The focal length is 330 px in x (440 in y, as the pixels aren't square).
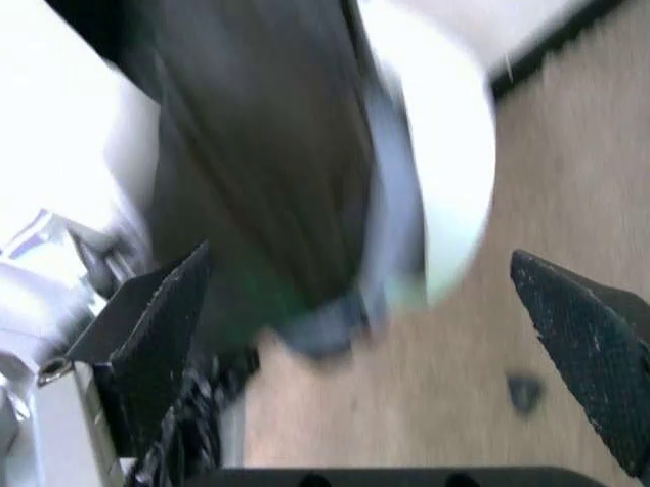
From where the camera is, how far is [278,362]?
0.830 meters

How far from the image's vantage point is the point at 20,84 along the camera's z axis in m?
0.494

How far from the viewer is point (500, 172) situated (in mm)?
553

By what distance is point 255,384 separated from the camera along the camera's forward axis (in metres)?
0.876

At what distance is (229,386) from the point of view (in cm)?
91.5

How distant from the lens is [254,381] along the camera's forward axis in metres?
0.880
